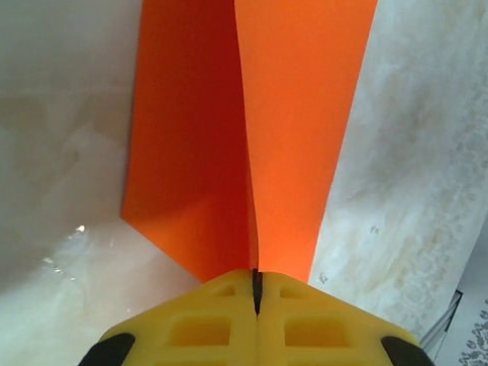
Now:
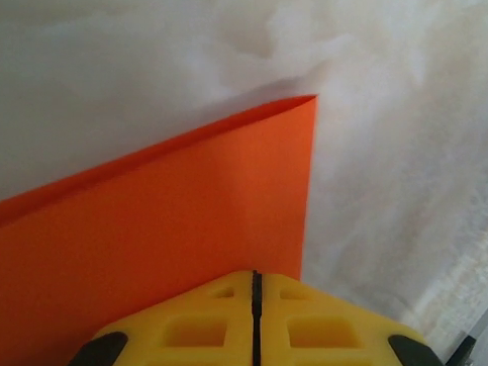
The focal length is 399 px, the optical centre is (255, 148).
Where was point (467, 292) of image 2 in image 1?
[424, 273]
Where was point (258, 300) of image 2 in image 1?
on the gripper
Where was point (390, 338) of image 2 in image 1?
on the gripper
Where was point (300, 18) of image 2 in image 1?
out of view
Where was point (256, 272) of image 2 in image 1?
on the gripper
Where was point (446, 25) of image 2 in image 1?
out of view
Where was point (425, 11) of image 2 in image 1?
out of view
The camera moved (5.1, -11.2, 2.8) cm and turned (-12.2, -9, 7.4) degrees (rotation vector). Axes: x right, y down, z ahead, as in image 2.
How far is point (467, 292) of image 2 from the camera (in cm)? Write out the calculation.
Same point in image 1: (424, 273)
Lens distortion: small
With the camera's turn undone = (424, 273) rotated by (12.2, 9, -7.4) degrees = (506, 163)
Disparity in y = 163 − 292 = -129 px
Pixels from centre = 163 − 148 = 15 px
Depth = (focal length × move down − pixels from centre × move ahead) ÷ disparity = (399 × (-11.2) − 15 × 2.8) ÷ (-129) = (-4468.8 − 42) ÷ (-129) = -4510.8 ÷ (-129) = 35.0 cm
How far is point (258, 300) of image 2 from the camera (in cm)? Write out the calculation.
Same point in image 1: it moves with the camera, so can't triangulate
Depth ≈ 7.7 cm
